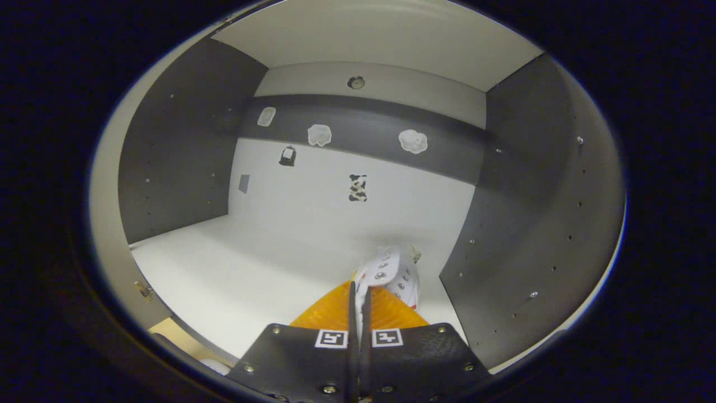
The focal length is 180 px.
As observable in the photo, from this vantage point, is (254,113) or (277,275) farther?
(254,113)

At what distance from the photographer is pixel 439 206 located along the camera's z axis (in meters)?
0.294

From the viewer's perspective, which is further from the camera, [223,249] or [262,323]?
[223,249]

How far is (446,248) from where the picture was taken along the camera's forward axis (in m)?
0.307

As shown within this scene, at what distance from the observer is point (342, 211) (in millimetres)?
328

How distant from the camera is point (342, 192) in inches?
12.63

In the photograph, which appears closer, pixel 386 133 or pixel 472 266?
pixel 472 266

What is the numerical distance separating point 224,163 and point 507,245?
530 millimetres

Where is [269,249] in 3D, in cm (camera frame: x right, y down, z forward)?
(-16.7, 9.3, 30.0)

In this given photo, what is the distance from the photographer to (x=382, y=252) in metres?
0.175

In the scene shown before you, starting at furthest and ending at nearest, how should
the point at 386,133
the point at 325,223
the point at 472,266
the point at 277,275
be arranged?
the point at 325,223 > the point at 386,133 > the point at 277,275 > the point at 472,266

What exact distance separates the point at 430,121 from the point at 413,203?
16.9 cm

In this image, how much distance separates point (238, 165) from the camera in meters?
0.340

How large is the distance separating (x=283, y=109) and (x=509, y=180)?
412 mm

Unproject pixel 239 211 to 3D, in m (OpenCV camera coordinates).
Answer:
(-0.292, 0.017, 0.369)

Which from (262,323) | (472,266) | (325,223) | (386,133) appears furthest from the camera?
(325,223)

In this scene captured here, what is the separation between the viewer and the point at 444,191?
0.286m

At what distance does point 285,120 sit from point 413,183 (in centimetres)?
28.5

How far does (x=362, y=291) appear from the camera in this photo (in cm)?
12.1

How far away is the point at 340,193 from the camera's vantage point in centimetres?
32.3

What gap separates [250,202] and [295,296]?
0.274 m

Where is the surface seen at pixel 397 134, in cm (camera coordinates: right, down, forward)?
(6.6, -13.9, 28.0)

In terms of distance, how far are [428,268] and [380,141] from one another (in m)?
0.287
